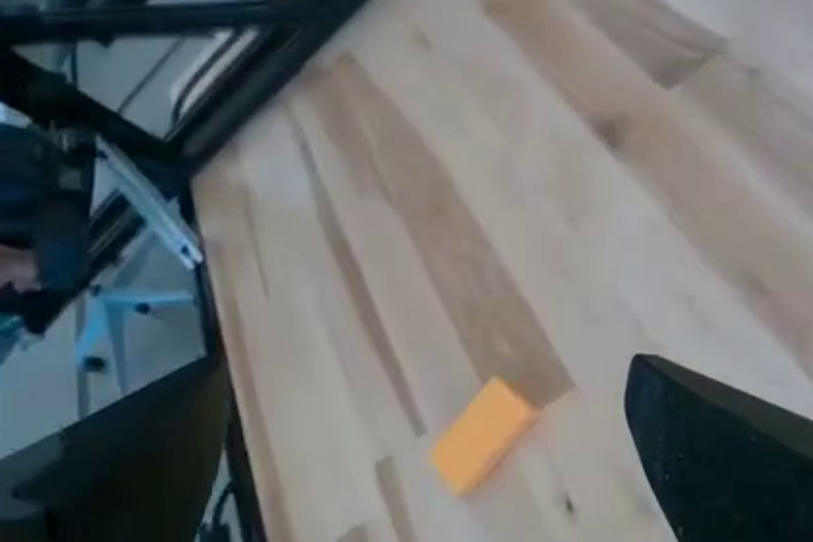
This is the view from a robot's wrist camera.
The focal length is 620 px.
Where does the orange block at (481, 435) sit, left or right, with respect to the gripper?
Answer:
right
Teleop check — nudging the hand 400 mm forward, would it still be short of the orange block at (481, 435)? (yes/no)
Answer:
no
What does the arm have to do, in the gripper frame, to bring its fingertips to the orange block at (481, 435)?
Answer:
right 47 mm, down 139 mm, forward 185 mm
